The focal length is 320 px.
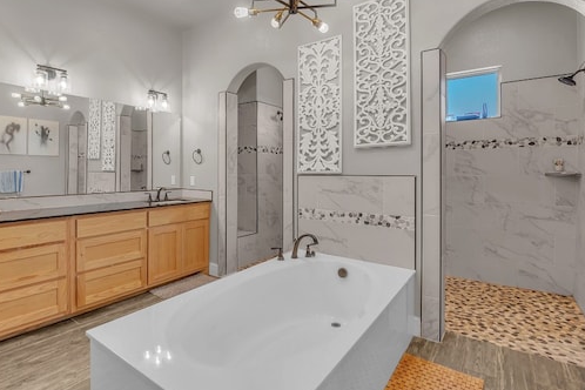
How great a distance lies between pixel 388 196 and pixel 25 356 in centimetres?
273

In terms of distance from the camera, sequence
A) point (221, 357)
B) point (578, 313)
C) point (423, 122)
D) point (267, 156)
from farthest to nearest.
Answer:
point (267, 156) > point (578, 313) > point (423, 122) > point (221, 357)

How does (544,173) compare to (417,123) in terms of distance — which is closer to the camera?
(417,123)

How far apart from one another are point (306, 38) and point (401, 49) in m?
0.90

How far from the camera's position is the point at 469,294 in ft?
10.8

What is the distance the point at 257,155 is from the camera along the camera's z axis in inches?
171

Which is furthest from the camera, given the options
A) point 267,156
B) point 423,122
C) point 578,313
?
point 267,156

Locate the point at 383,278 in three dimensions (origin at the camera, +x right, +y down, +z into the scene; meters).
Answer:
(0.61, 0.56, 2.24)

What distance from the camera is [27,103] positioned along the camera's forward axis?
8.57 feet

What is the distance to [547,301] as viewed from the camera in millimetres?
3108

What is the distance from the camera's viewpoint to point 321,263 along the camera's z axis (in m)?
2.55

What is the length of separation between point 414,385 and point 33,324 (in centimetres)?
261

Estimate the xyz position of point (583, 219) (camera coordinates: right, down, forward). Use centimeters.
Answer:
(243, 19, 286)

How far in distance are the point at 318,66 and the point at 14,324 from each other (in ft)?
10.0

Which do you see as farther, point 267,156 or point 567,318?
point 267,156

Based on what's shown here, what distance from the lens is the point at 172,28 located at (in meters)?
3.76

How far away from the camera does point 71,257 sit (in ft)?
8.21

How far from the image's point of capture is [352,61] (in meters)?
2.64

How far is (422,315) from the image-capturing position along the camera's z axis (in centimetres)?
247

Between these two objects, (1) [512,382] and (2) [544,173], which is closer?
(1) [512,382]

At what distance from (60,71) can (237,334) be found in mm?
2829

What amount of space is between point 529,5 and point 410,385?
140 inches

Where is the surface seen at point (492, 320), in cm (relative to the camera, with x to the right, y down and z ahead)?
(160, 100, 274)
